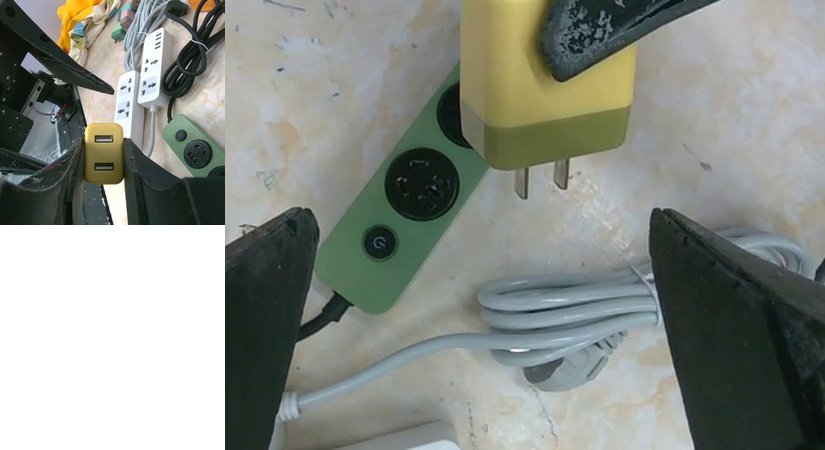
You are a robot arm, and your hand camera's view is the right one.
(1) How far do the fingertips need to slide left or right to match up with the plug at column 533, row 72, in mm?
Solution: Right by 12mm
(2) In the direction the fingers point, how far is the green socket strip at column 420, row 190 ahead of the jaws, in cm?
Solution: 8.6cm
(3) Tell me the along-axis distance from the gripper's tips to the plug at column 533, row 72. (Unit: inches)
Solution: 0.7in
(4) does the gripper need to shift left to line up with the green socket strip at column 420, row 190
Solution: Yes
